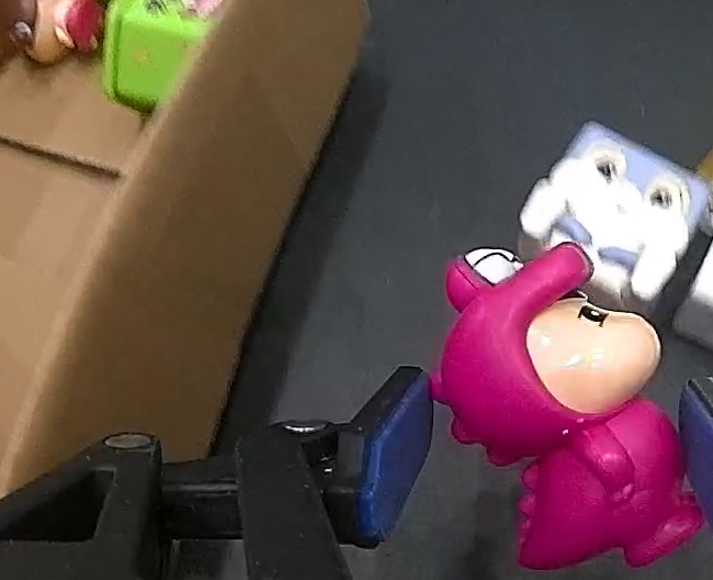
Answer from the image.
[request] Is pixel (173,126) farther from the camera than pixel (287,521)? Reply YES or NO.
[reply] YES.
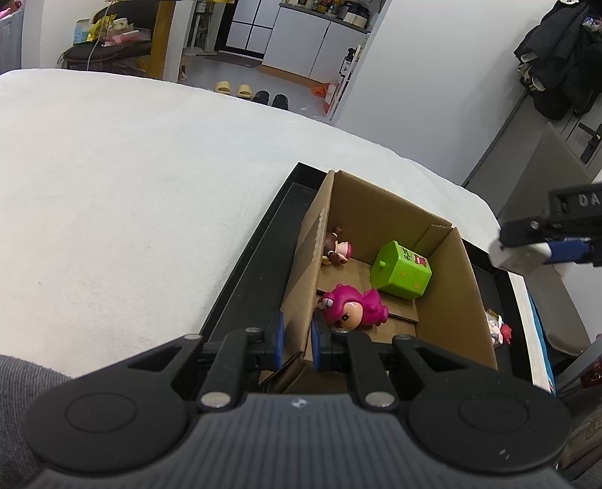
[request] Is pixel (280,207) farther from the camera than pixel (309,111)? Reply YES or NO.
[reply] NO.
